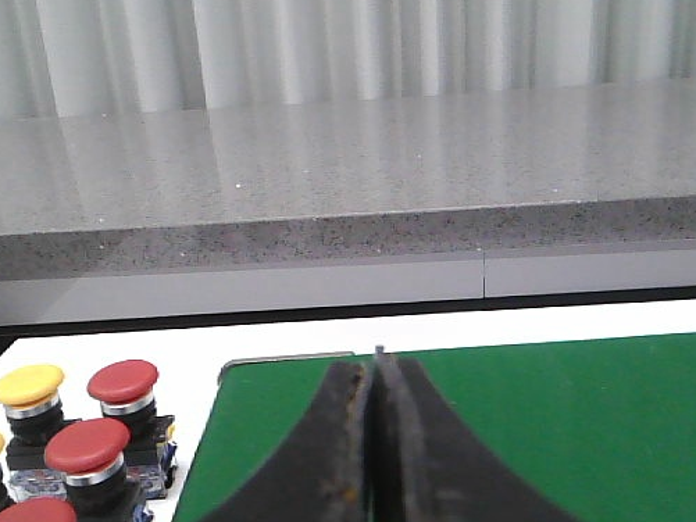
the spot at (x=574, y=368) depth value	36.9 cm.
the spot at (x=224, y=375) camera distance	39.7 cm.
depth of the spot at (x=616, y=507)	27.1 cm.
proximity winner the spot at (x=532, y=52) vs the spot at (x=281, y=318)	The spot at (x=281, y=318).
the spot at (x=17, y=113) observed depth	111.8 cm.
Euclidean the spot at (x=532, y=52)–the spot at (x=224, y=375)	80.8 cm.
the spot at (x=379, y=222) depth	56.5 cm.
